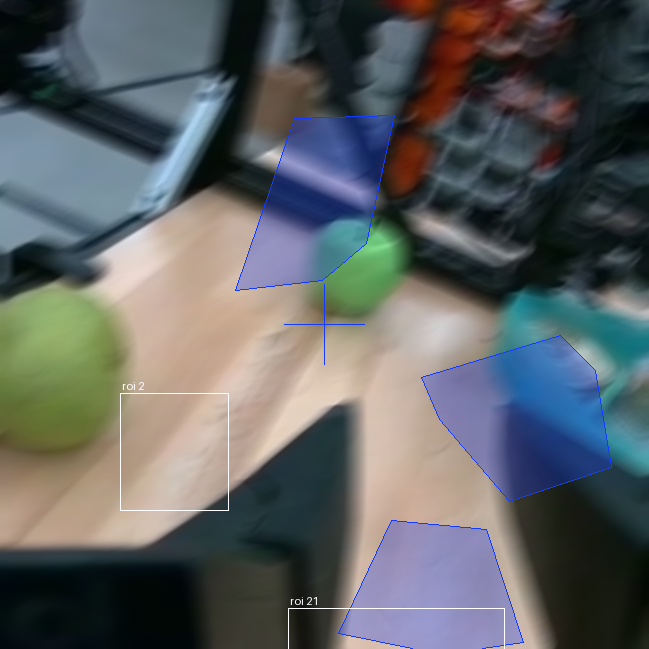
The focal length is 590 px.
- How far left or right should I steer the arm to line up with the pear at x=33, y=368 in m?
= 0.162 to the left
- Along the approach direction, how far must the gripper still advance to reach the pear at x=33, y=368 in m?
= 0.144
